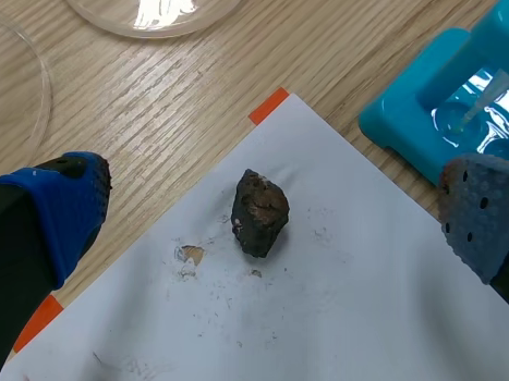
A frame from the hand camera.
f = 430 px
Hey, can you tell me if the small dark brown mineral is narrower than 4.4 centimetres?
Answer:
Yes.
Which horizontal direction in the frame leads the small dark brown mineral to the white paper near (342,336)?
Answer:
Right.
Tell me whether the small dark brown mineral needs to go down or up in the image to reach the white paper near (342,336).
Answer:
Down.
